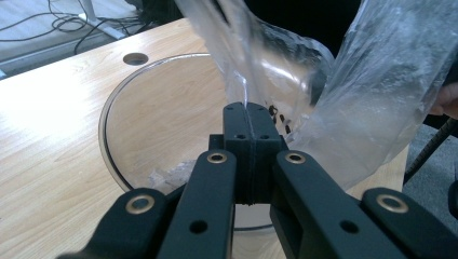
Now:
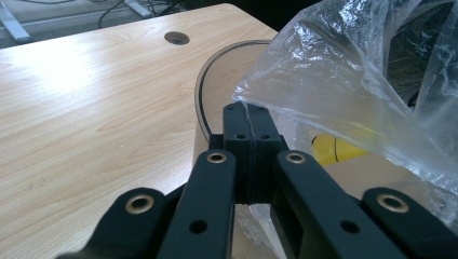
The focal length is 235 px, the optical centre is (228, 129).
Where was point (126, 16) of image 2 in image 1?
[101, 42]
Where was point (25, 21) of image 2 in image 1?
[1, 60]
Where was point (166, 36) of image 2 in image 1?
[125, 58]
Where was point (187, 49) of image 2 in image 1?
[146, 68]
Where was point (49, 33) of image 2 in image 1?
[25, 69]
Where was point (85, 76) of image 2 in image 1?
[43, 109]
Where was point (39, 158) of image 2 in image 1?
out of view
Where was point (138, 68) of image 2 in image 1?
[97, 94]
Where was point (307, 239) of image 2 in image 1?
on the gripper
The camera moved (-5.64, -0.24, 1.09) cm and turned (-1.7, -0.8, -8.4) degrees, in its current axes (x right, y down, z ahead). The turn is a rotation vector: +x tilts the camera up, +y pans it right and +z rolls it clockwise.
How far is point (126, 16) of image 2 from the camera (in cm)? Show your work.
Same point in image 1: (101, 42)
Lens distortion: small
With the camera's turn undone = (101, 42) rotated by (1.7, 0.8, 8.4) degrees = (118, 17)
Parallax in x = 118 - 126 = -8 px, too small to triangulate
Depth ≈ 159.2 cm
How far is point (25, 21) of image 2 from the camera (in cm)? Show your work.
Same point in image 1: (1, 60)
Lens distortion: small
With the camera's turn undone = (1, 60) rotated by (1.7, 0.8, 8.4) degrees = (18, 21)
Parallax in x = 18 - 25 = -7 px, too small to triangulate
Depth ≈ 133.1 cm
